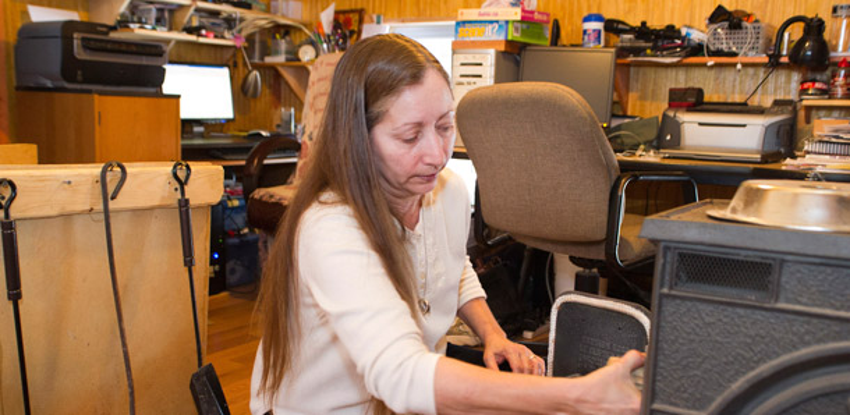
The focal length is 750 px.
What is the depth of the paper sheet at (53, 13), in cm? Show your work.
Endpoints: (27, 11), (80, 18)
Actual size ≈ 25.5 cm
Apparent size = sqrt((80 - 27)^2 + (18 - 11)^2) = 53 px
Distance = focal length * actual size / apparent size = 750 * 25.5 / 53 = 360.8 cm
